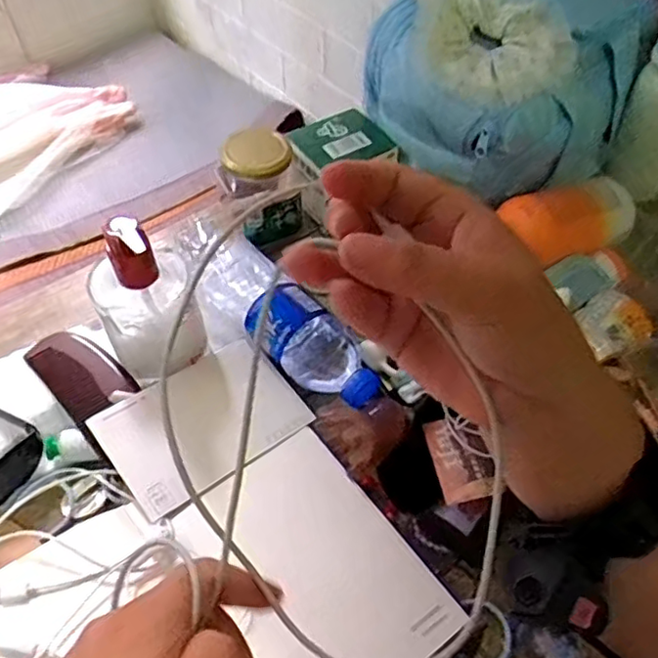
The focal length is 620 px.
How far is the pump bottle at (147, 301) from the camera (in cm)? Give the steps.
Edge pixels: (111, 219), (183, 369)
Physical size: about 12.7 cm
Apparent size = sqrt((183 - 111)^2 + (369 - 219)^2) = 166 px
Distance from the camera = focal length * physical size / apparent size = 620 * 12.7 / 166 = 47.4 cm
